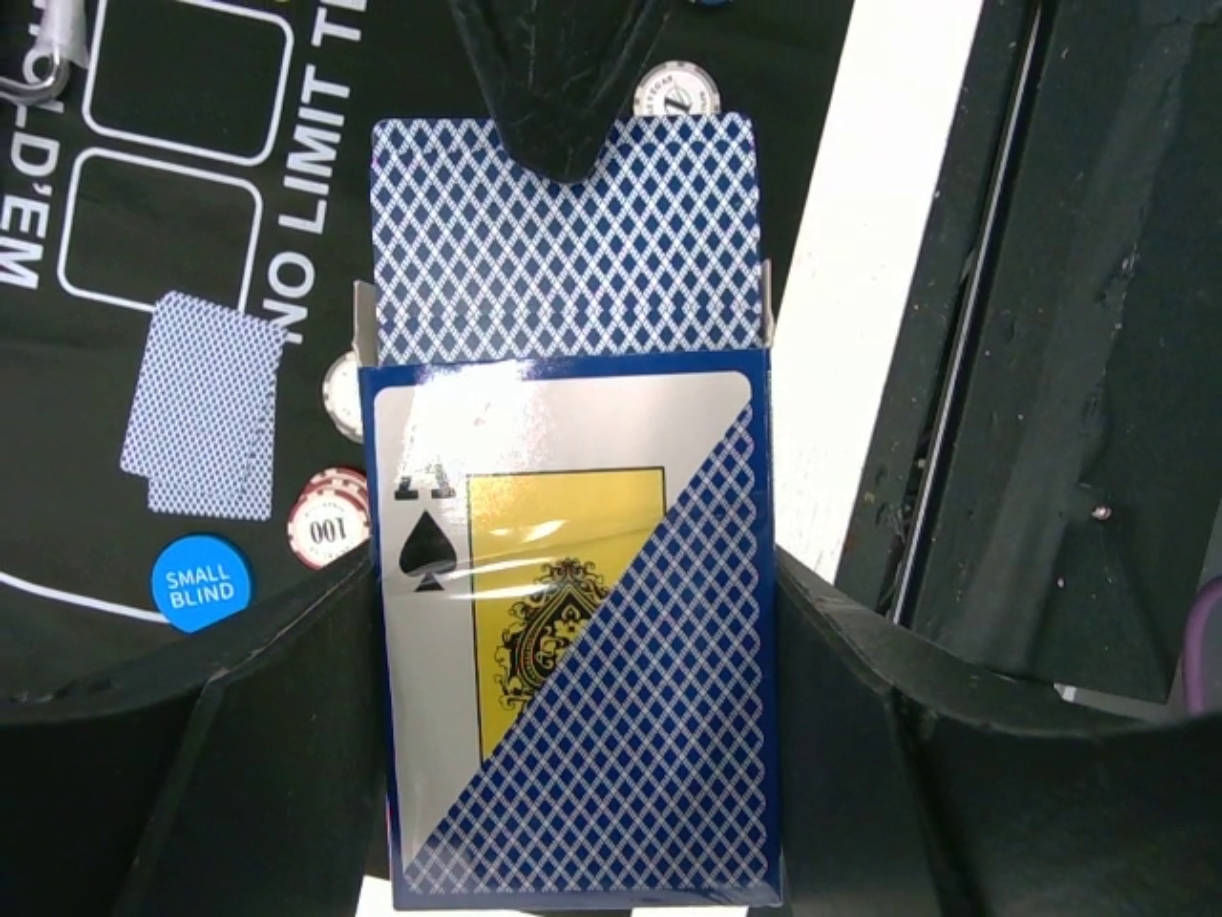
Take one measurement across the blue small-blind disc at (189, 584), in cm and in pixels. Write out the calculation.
Physical size ≈ 5.2 cm
Edge pixels: (154, 602), (243, 558)
Size in the image = √((243 − 154)² + (602 − 558)²) = 99 px
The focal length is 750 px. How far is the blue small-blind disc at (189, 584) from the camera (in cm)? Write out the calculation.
Depth = focal length × physical size / size in the image = 750 × 5.2 / 99 = 39.4 cm
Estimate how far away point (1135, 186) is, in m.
0.351
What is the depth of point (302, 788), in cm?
8.9
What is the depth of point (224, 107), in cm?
35.6
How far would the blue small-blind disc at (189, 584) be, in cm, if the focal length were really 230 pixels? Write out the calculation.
Depth = focal length × physical size / size in the image = 230 × 5.2 / 99 = 12.1 cm
